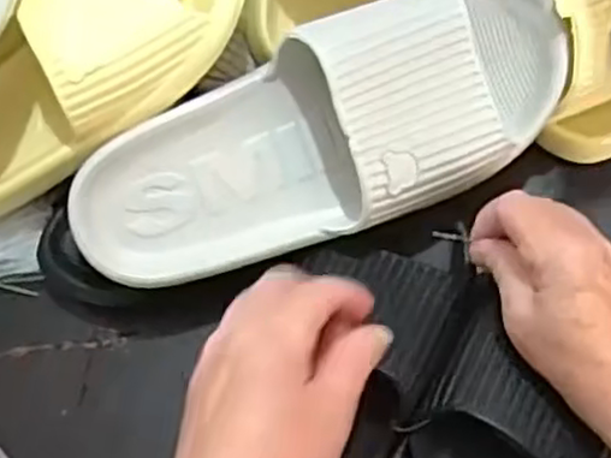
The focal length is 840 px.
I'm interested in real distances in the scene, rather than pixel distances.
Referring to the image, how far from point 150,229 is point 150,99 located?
0.231ft

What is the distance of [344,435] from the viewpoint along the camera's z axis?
334 millimetres

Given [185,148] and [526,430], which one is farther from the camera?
[185,148]

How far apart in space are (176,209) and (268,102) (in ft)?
0.26

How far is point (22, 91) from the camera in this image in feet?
1.70

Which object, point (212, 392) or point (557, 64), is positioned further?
point (557, 64)

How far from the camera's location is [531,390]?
42.0 centimetres

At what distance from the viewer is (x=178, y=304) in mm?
501

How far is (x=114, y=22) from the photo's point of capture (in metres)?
0.43

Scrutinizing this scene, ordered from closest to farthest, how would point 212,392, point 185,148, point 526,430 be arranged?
1. point 212,392
2. point 526,430
3. point 185,148

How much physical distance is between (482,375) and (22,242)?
28.9 centimetres

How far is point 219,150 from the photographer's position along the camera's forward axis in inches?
18.05

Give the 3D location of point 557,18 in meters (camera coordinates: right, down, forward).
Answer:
(0.135, -0.113, 0.440)

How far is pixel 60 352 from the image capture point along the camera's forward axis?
508 millimetres

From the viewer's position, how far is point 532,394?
1.378ft

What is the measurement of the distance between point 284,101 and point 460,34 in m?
0.10

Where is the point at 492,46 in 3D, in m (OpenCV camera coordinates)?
(0.104, -0.102, 0.457)

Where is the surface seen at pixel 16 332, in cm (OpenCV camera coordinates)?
(-17.5, 6.2, 51.6)

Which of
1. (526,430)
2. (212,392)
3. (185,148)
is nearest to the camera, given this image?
(212,392)

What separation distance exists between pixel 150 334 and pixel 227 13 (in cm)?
19.5

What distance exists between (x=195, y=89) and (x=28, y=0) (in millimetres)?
100

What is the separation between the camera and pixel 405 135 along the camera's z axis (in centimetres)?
42.9
